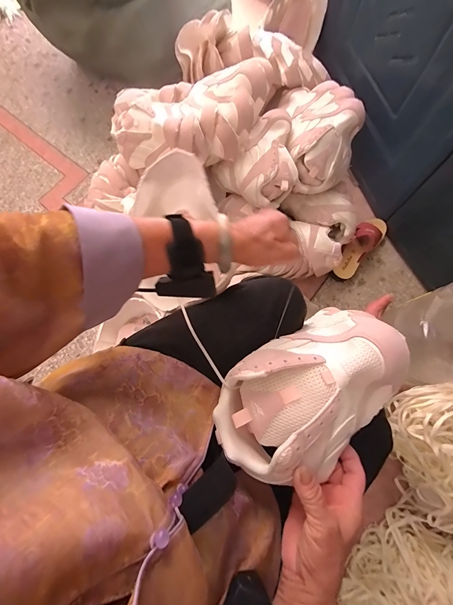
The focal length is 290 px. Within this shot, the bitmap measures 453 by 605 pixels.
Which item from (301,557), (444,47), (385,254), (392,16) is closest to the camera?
(301,557)

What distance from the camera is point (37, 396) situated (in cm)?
19.8

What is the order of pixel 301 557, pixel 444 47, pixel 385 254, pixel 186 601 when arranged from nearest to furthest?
1. pixel 186 601
2. pixel 301 557
3. pixel 444 47
4. pixel 385 254

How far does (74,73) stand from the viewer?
1.074 meters

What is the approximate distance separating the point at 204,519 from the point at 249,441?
0.365 ft

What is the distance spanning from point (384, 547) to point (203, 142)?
1.004m

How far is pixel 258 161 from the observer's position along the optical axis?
0.665 metres

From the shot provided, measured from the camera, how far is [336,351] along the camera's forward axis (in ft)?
1.073

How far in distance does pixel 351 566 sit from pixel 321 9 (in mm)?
1425

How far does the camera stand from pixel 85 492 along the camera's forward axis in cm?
17.8

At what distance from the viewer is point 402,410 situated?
0.588m

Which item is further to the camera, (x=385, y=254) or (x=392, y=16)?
(x=385, y=254)

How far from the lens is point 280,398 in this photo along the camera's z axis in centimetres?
32.1

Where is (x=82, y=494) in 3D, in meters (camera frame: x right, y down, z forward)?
(-0.089, 0.118, 0.177)

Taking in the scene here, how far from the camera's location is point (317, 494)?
0.895 feet

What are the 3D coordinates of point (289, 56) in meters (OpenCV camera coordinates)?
(0.166, -0.648, 0.752)

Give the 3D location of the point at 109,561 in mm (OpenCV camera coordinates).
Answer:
(-68, 151, 167)

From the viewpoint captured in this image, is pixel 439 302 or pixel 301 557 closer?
pixel 301 557

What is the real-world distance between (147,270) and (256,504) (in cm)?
30.0

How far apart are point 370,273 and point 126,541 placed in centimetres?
88.1

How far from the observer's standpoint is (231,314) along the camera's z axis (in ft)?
1.297

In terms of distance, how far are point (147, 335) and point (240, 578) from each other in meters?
0.273

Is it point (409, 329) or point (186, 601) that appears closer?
point (186, 601)
